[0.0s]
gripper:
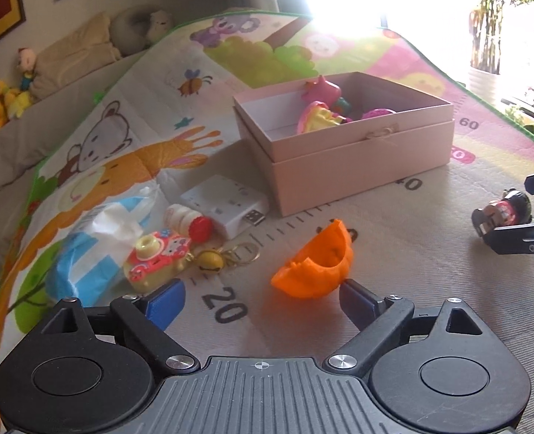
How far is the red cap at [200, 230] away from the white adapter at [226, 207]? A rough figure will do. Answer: approx. 30 millimetres
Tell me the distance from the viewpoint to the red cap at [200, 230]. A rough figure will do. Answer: approx. 215 millimetres
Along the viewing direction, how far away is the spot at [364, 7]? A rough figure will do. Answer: approx. 2253 millimetres
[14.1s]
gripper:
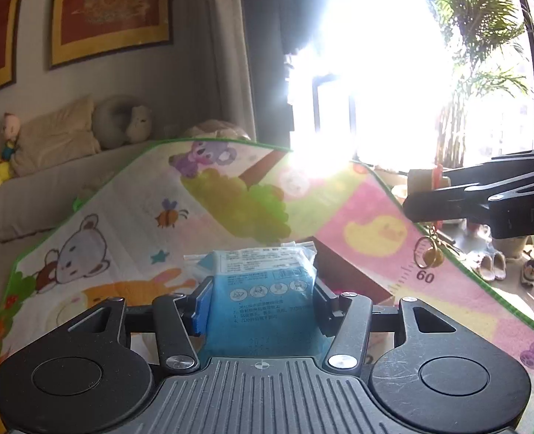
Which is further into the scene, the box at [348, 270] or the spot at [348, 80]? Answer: the spot at [348, 80]
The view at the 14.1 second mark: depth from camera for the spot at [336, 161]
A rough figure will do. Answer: approx. 651 millimetres
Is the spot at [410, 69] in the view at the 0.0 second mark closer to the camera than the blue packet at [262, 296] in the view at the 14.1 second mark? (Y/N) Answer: N
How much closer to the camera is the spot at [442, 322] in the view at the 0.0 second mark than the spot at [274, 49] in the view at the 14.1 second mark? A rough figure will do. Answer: 1055 millimetres
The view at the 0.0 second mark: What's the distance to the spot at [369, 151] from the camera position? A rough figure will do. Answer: approx. 217 millimetres
